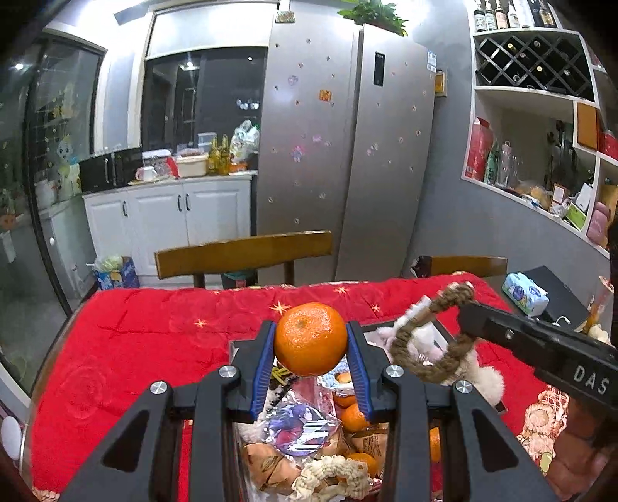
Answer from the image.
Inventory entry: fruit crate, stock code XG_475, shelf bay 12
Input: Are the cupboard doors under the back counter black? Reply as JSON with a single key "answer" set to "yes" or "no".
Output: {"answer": "no"}
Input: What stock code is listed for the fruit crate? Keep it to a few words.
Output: XG_475
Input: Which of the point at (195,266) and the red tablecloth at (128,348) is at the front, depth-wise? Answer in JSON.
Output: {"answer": "red tablecloth at (128,348)"}
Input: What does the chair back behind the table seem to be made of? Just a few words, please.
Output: Brown wood
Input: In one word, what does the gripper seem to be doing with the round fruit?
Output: Holding
